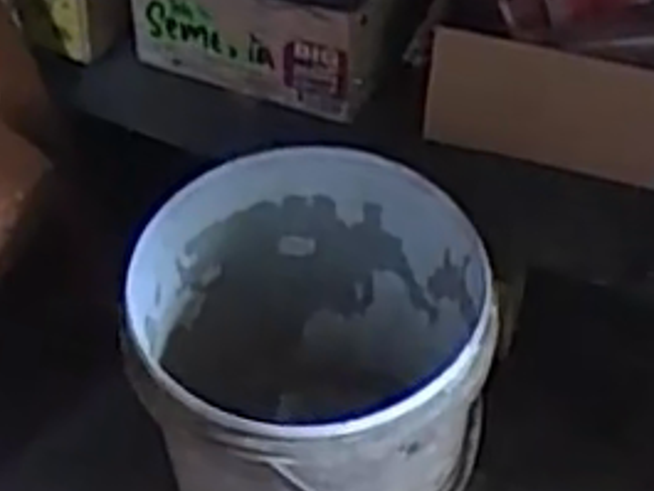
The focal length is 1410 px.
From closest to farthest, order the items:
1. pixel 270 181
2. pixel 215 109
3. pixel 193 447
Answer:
pixel 193 447 → pixel 270 181 → pixel 215 109

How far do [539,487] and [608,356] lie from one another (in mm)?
174

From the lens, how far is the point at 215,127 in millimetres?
1412

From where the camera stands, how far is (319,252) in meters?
1.37

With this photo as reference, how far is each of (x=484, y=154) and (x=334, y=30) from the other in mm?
196

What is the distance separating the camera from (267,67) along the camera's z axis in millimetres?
1347

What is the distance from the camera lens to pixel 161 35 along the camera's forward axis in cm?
137.0

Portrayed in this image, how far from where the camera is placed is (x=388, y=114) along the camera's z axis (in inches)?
53.70

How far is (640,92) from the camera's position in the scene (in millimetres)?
1235

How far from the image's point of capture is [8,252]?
4.208 feet

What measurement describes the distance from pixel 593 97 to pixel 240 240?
0.35m

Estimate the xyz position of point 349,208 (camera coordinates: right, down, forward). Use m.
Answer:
(0.021, -0.035, 1.311)

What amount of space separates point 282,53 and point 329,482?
0.43m

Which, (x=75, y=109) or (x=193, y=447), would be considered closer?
(x=193, y=447)

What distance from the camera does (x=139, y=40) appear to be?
1.38 metres

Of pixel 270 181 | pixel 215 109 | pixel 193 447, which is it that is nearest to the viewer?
pixel 193 447

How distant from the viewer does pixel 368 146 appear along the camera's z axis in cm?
127.5

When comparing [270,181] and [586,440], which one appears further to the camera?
[586,440]

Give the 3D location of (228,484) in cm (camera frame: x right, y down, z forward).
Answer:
(-8.2, 19.9, 118.2)

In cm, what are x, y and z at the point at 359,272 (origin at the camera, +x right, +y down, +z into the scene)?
(3.1, 2.6, 136.0)

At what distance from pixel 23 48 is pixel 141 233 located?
290mm

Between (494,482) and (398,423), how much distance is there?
1.385 feet

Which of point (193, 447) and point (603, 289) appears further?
point (603, 289)
